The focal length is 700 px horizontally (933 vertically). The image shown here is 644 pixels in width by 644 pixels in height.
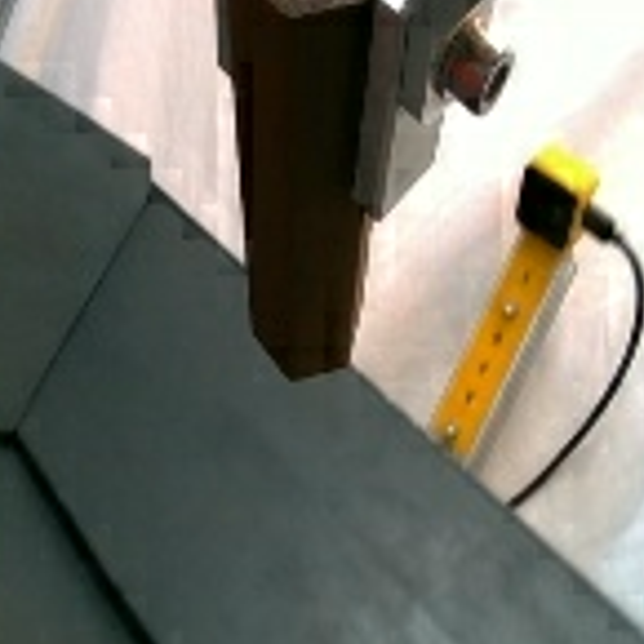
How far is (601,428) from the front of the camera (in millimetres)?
524

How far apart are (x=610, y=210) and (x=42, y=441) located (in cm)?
44.1

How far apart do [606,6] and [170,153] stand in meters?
0.438

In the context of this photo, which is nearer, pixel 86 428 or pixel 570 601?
pixel 570 601

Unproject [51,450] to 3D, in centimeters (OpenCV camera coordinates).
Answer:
(-17.8, 6.4, 45.3)

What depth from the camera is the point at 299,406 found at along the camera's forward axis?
1.589 ft

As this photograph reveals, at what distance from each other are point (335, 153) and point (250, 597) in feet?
1.022

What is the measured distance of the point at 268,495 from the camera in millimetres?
443

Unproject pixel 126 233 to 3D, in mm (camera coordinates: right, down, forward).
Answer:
(-166, -56, 578)

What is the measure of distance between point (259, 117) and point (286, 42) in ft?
0.055

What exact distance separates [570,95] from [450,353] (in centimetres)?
19.3

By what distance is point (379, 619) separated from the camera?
40.3 centimetres

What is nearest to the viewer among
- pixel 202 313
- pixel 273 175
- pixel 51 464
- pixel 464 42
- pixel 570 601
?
pixel 464 42

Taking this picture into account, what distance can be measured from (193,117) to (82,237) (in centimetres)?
24.7

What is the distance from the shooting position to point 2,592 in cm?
35.5

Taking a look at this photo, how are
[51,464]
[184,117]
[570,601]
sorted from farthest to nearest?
[184,117], [51,464], [570,601]

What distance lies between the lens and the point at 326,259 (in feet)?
0.494

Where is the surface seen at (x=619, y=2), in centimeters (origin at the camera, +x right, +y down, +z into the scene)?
(25.3, -20.4, 59.1)

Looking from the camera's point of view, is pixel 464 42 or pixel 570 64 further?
pixel 570 64

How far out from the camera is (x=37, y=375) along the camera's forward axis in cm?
48.0

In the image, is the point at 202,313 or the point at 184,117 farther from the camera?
the point at 184,117

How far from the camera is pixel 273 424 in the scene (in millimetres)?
473

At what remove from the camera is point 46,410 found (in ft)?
1.546
